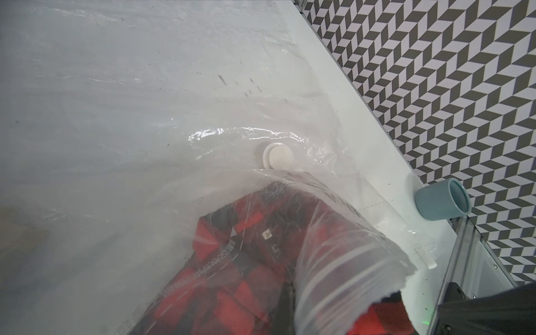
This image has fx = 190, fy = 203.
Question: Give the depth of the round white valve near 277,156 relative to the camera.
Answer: 30.6cm.

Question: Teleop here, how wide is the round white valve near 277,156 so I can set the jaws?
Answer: 5.5cm.

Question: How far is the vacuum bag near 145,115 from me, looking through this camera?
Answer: 24.8cm.

